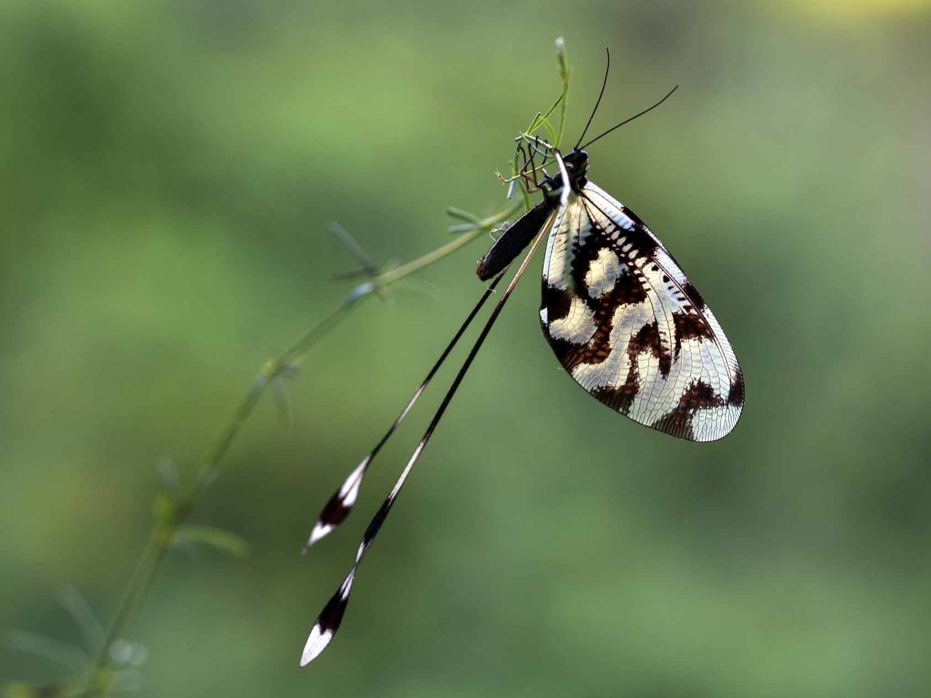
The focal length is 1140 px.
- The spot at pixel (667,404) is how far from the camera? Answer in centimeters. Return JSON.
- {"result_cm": 9.9}
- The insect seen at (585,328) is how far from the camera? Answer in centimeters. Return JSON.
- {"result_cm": 10.1}
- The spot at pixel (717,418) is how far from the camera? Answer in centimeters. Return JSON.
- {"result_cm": 9.9}
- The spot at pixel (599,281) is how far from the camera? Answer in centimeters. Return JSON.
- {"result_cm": 10.2}
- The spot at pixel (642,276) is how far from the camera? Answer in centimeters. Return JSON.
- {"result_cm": 10.1}
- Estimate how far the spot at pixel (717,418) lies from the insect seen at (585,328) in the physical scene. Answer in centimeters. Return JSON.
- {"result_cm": 1.4}
